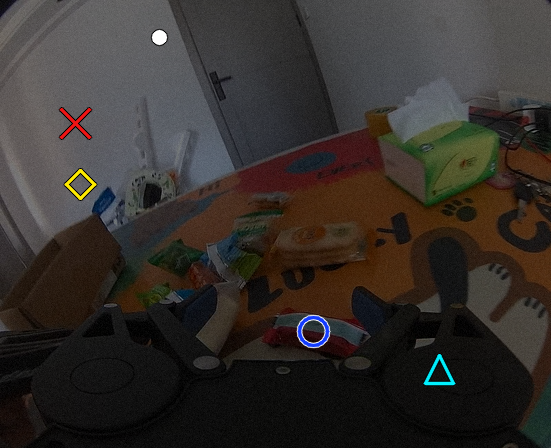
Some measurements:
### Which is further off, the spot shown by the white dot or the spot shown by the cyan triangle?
The spot shown by the white dot.

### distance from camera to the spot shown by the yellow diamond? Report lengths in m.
1.7 m.

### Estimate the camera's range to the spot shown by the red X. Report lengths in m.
1.4 m.

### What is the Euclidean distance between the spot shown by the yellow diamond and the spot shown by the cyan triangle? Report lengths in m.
2.5 m.

